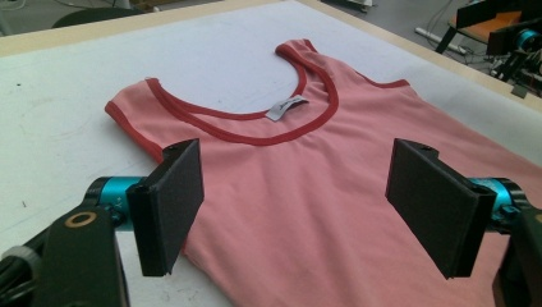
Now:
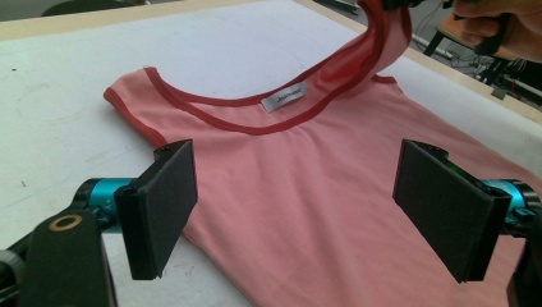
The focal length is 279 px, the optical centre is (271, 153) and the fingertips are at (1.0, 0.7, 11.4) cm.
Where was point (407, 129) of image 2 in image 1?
[423, 134]
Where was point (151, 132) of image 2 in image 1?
[153, 146]
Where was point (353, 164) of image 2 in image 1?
[366, 174]
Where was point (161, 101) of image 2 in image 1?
[163, 113]
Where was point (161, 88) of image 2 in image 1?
[163, 100]
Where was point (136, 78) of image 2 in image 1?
[137, 90]
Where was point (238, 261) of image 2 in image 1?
[243, 285]
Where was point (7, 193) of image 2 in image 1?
[7, 215]
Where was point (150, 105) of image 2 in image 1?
[152, 118]
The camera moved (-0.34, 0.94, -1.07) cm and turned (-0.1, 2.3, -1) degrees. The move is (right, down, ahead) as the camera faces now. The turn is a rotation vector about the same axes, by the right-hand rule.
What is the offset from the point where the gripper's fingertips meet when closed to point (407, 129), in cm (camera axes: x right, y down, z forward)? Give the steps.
Same point in image 1: (423, 134)
Lens distortion: small
Without the rotation = (423, 134) rotated by (0.1, -2.3, 1) degrees = (409, 136)
Parallax in y = 136 − 129 = 7 px, too small to triangulate
Depth ≈ 31.9 cm
Right of the camera ≈ 15.7 cm
Down from the camera ≈ -2.7 cm
Offset = (right, down, depth) − fingertips = (15.7, -2.7, 31.9) − (1.0, 0.7, 11.4) = (14.7, -3.4, 20.5) cm
Would closing now pinch that exact spot? no
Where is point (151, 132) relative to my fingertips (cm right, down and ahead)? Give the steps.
Same point in image 1: (153, 146)
Lens distortion: small
Without the rotation = (153, 146) rotated by (0.1, -2.3, 1) degrees = (140, 143)
Parallax in x = 140 − 151 = -11 px
Pixels from centre = 140 − 271 = -131 px
Depth = (focal length × move right − pixels from centre × move ahead) ÷ parallax = (279 × (-0.34) − (-131) × (-1.07)) ÷ (-11) = (-94.86 − 140.17) ÷ (-11) = -235.03 ÷ (-11) = 21.4 cm
Right of the camera = (x − centre x) × depth ÷ focal length = (151 − 271) × 21.4 ÷ 279 = -9.2 cm
Down from the camera = (y − centre y) × depth ÷ focal length = (132 − 153) × 21.4 ÷ 279 = -1.6 cm
Offset = (right, down, depth) − fingertips = (-9.2, -1.6, 21.4) − (1.0, 0.7, 11.4) = (-10.2, -2.3, 10.0) cm
Would closing now pinch that exact spot? no
